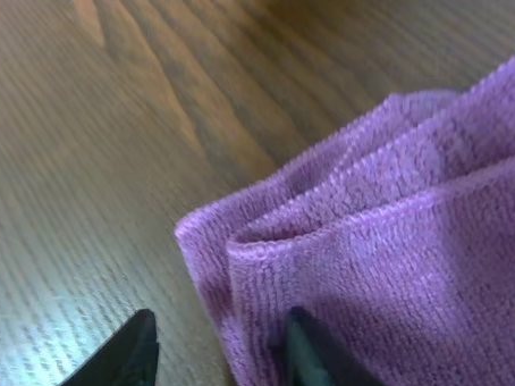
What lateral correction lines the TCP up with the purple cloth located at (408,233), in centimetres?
5.5 cm to the right
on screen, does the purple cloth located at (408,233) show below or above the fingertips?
Above
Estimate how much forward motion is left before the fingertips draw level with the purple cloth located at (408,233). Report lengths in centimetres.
Approx. 2.1 cm
